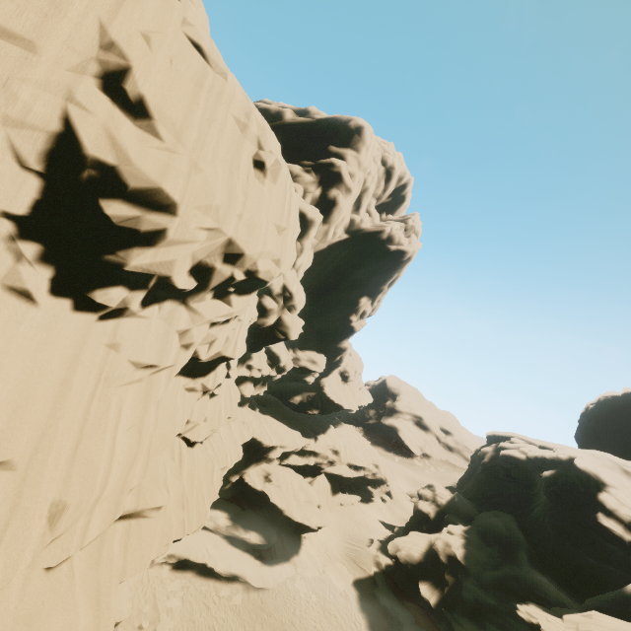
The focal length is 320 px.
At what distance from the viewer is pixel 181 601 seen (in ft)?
76.9

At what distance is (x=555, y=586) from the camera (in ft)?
87.9

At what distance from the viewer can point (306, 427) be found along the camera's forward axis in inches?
1873

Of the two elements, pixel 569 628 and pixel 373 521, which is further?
pixel 373 521

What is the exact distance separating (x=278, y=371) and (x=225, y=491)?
13.6 metres

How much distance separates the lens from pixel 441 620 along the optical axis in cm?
2509

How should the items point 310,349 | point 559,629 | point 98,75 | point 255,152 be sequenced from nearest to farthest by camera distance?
point 98,75 < point 255,152 < point 559,629 < point 310,349

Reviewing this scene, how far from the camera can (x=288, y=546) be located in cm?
3075

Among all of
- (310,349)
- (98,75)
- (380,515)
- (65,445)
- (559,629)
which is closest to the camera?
(65,445)

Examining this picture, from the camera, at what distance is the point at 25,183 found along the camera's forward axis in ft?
24.2

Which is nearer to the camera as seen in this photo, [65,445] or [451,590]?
[65,445]

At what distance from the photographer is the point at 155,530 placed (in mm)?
9508

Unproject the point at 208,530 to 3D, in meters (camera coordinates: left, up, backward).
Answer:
(10.15, -20.44, -29.94)

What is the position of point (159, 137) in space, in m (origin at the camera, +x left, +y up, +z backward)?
(4.72, 5.37, -9.52)

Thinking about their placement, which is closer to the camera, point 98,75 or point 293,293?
point 98,75

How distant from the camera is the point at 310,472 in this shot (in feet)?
151

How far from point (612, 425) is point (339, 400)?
40.2 meters

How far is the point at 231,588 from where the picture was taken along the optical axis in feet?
84.2

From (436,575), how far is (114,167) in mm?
36894

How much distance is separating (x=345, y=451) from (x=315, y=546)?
16.5 m

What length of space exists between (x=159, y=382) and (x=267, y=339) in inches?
526

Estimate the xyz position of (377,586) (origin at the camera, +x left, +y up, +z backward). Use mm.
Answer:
(-5847, -25681, -29938)

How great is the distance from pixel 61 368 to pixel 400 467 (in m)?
83.9
